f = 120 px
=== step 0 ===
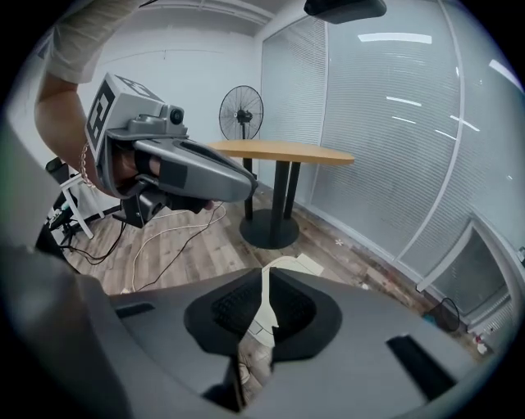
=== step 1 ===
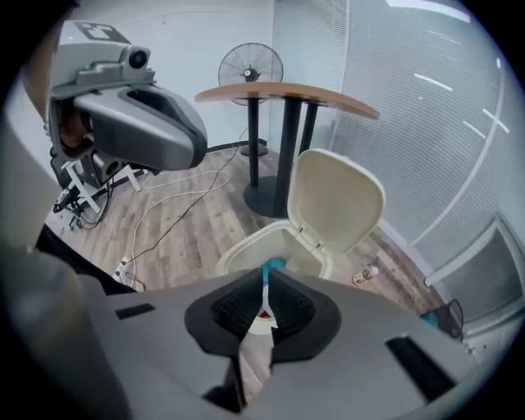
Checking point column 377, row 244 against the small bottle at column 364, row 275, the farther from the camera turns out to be point column 377, row 244.
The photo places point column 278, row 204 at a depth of 0.808 metres.
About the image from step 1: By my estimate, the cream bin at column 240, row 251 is 0.301 metres from the camera.
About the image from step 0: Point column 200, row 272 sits 0.710 metres from the camera.
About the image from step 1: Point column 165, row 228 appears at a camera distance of 0.746 metres.
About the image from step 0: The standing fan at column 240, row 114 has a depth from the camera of 1.344 metres.
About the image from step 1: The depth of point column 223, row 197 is 0.988 metres.
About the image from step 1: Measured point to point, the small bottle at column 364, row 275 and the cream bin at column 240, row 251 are 0.636 metres apart.
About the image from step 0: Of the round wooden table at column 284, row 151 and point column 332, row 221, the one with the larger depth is point column 332, row 221.
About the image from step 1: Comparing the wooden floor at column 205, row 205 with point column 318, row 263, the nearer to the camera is point column 318, row 263.
